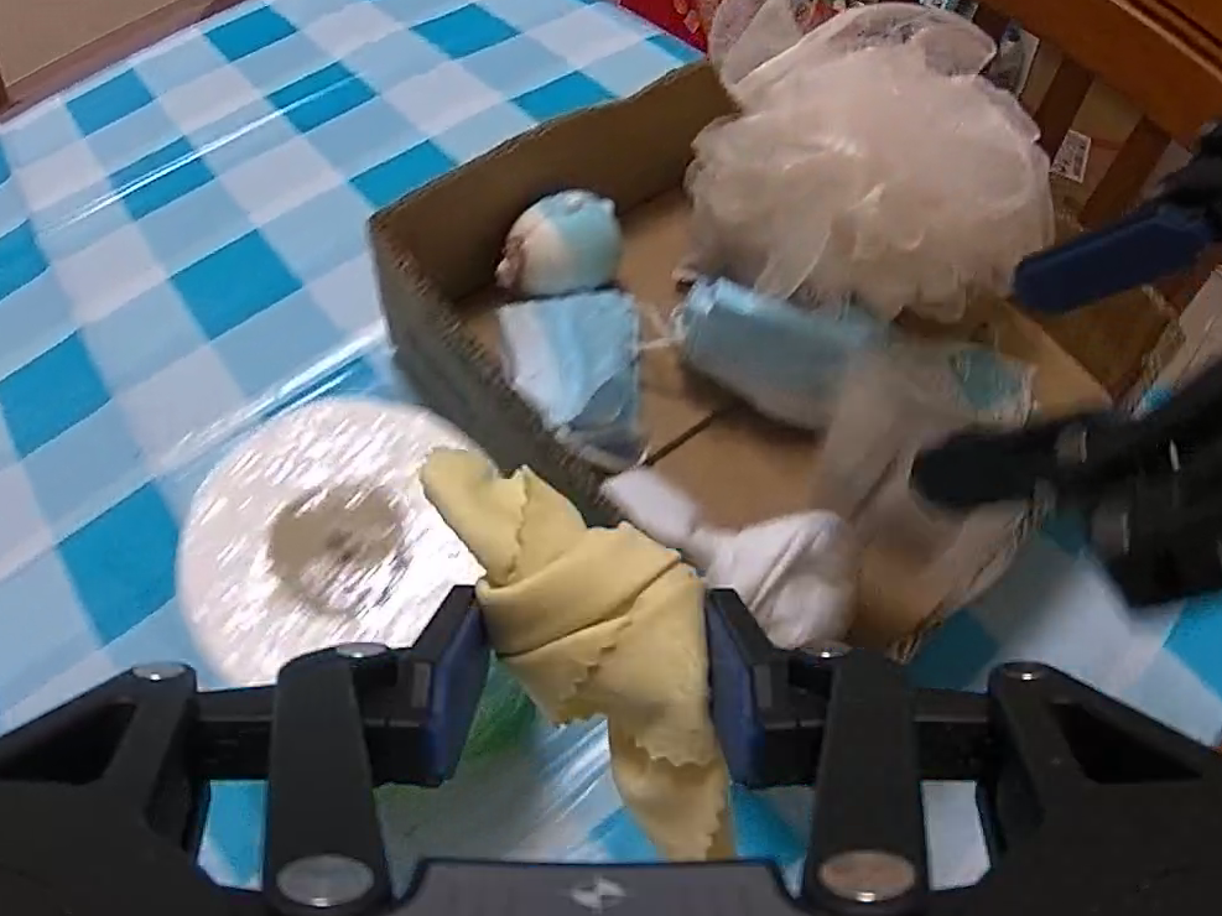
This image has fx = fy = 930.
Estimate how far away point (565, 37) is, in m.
0.562
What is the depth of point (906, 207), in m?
0.295
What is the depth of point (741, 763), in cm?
10.6
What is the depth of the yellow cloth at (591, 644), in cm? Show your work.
Actual span ≈ 3.3 cm
Edges: (531, 695), (686, 565)
Span in pixels = sqrt((686 - 531)^2 + (695 - 565)^2) = 202 px
Distance = focal length * actual span / span in pixels = 930 * 3.3 / 202 = 15.2 cm
